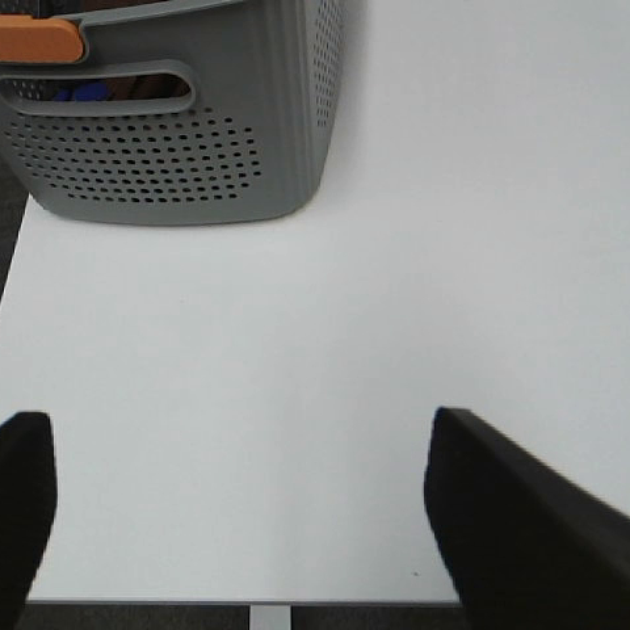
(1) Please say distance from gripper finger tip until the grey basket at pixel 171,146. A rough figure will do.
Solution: 13 inches.
